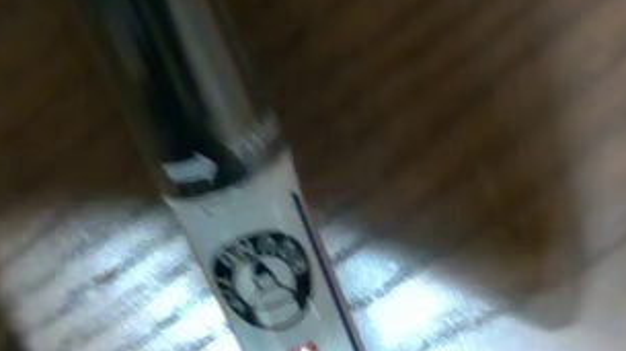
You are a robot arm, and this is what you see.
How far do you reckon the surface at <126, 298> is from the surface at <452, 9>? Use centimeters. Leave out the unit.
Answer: 5.7
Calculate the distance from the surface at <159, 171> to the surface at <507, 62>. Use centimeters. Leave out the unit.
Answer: 4.6
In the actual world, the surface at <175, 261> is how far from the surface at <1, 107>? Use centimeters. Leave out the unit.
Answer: 2.9
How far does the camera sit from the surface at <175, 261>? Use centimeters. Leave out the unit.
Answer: 9.0
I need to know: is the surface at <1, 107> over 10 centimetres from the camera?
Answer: no
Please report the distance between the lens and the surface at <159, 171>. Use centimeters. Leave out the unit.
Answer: 7.1
